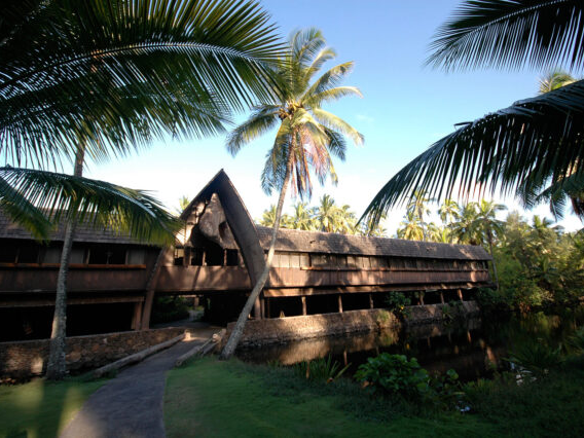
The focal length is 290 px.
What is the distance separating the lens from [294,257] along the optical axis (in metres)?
17.7

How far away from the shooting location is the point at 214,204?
14.8m

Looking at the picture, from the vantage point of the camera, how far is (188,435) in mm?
4156

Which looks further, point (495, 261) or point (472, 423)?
point (495, 261)

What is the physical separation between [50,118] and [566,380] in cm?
986

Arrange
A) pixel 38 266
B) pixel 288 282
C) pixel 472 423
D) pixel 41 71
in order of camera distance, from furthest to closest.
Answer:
pixel 288 282 > pixel 38 266 > pixel 472 423 > pixel 41 71

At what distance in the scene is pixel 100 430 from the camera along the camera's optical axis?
14.7 ft

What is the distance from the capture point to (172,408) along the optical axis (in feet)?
17.4

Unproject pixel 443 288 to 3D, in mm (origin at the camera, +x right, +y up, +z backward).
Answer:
(12883, -5890, -24657)

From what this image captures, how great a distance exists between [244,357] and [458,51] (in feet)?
42.1

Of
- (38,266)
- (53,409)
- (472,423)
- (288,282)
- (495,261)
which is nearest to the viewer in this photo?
(472,423)

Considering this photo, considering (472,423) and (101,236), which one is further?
(101,236)

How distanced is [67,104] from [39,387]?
8116 mm

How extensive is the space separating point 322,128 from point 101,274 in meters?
11.6

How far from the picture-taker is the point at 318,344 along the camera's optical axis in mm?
15030

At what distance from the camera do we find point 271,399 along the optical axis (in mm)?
5624

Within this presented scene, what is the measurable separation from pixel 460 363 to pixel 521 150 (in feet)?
37.4

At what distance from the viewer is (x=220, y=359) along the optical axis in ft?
34.1

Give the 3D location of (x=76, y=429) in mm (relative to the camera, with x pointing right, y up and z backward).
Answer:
(-3336, -3257, -4540)

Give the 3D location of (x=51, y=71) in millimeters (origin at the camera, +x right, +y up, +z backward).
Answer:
(-2012, 1237, -2458)

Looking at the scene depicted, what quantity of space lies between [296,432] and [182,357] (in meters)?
6.79

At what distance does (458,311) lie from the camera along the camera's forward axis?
23466 millimetres

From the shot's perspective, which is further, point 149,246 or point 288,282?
point 288,282
